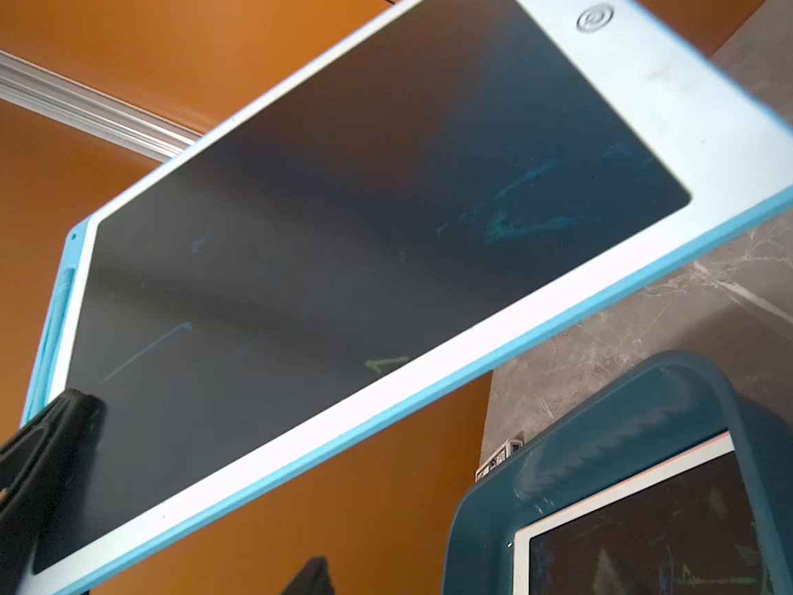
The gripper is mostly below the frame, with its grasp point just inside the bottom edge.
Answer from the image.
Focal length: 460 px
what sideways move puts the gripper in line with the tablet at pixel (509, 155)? 13mm right
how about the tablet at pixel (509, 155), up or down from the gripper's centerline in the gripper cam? up
